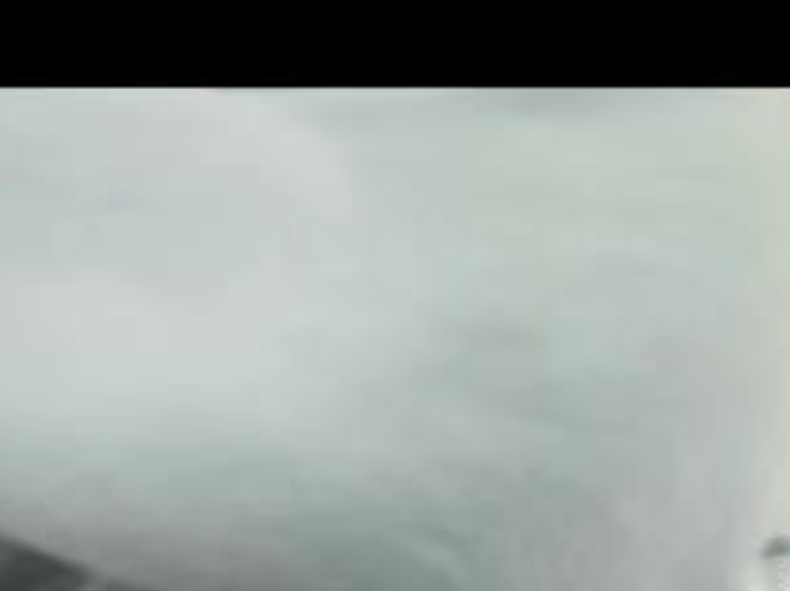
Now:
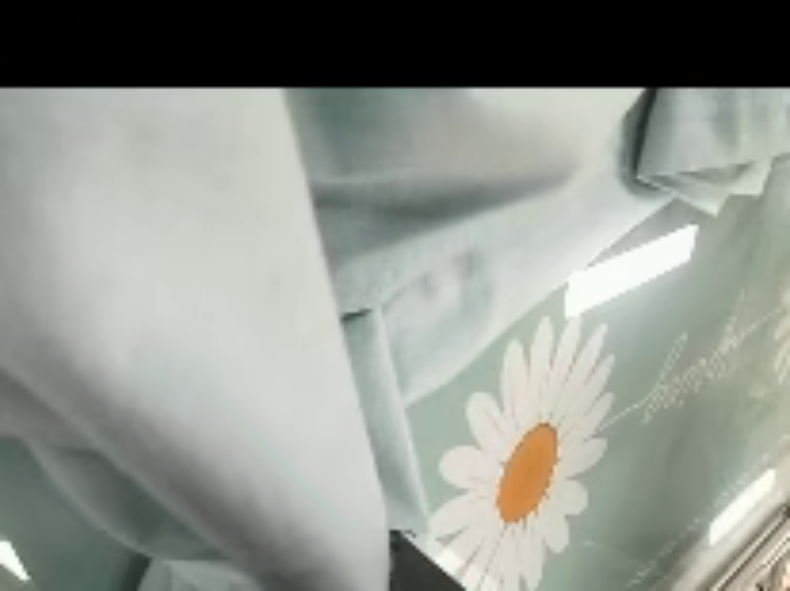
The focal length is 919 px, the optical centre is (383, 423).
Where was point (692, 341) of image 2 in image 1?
out of view
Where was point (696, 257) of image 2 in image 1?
out of view
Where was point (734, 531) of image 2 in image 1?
out of view
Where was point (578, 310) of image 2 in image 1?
out of view
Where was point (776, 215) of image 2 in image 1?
out of view
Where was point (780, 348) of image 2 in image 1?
out of view
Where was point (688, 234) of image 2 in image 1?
out of view
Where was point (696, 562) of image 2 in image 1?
out of view
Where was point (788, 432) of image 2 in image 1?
out of view
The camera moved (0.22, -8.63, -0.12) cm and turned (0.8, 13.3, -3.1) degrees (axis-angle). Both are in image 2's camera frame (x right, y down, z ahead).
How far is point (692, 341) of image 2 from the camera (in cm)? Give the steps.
Same point in image 1: out of view, so can't triangulate
Estimated depth ≈ 41.5 cm
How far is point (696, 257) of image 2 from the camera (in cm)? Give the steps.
Same point in image 1: out of view, so can't triangulate
Estimated depth ≈ 38.7 cm
